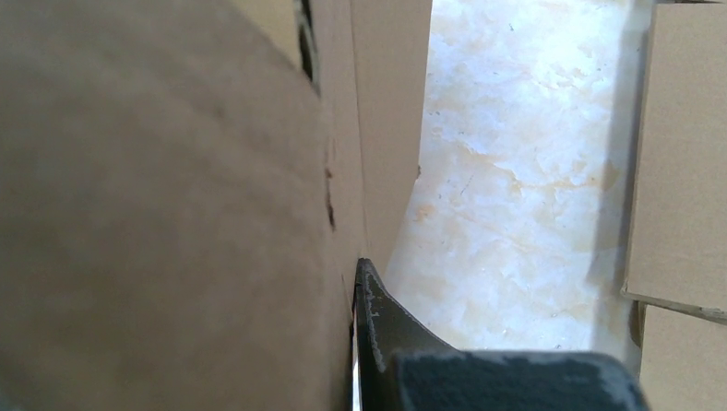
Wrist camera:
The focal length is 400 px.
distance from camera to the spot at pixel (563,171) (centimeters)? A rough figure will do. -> The spot at pixel (563,171) sits about 25 cm away.
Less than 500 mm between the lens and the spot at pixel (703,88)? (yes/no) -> Yes
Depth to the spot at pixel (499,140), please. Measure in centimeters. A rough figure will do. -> Estimated at 26 cm.
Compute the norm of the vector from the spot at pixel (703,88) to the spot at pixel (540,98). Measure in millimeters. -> The distance is about 85 mm.
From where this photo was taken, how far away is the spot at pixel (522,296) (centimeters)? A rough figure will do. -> Maybe 23 cm.
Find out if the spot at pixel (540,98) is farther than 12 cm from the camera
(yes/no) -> Yes
